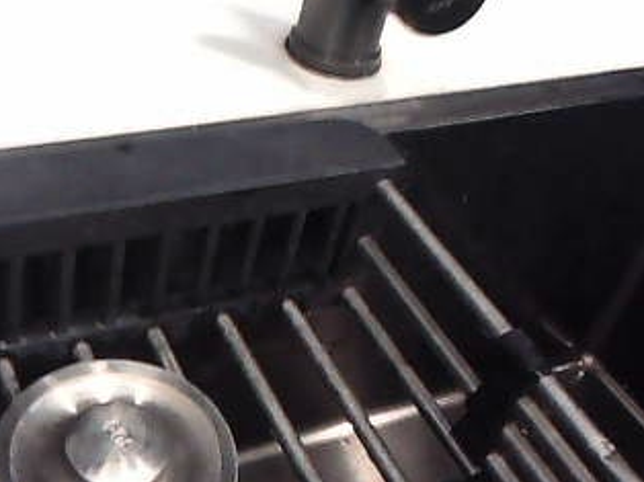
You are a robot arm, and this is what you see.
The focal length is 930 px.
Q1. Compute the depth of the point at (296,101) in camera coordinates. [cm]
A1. About 42.6 centimetres

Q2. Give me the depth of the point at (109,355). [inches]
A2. About 14.9 inches

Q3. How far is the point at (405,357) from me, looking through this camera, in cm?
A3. About 41.3 centimetres

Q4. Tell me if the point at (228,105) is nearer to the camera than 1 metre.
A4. Yes

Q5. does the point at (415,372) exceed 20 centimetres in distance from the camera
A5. Yes

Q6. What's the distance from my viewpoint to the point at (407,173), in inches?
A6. About 17.2 inches

